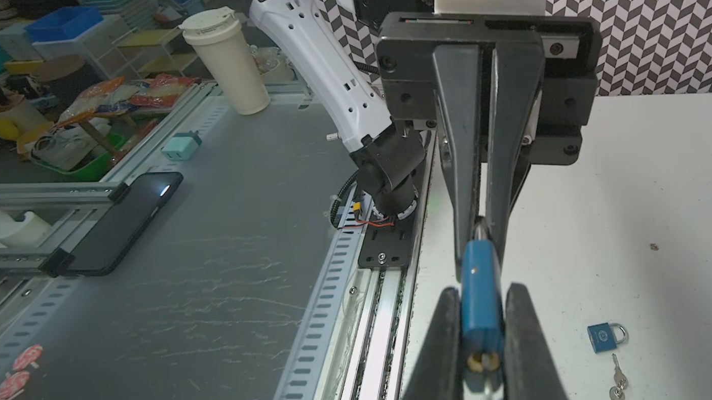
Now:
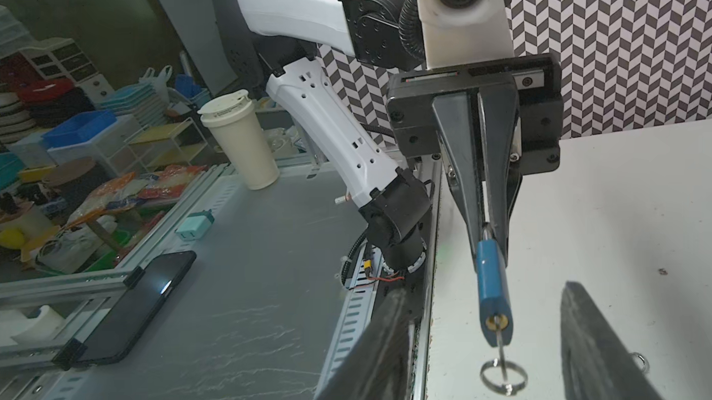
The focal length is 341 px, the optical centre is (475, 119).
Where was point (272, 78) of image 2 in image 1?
[255, 2]
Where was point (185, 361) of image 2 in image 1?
[172, 280]
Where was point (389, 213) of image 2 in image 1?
[381, 162]
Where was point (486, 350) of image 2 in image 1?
hidden
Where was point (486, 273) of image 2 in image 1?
moved
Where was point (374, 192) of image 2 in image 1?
[366, 138]
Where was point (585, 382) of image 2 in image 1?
on the gripper
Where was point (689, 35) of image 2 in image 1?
out of view
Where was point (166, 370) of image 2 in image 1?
[154, 288]
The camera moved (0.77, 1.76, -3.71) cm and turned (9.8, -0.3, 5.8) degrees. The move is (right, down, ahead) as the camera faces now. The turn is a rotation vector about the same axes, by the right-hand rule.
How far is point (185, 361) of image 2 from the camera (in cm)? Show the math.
Same point in image 1: (172, 280)
Lens distortion: small, but non-square pixels can throw off triangulation
Estimated depth: about 45.2 cm
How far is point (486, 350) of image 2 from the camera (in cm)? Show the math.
Same point in image 1: hidden, so can't triangulate
Estimated depth: about 41.4 cm
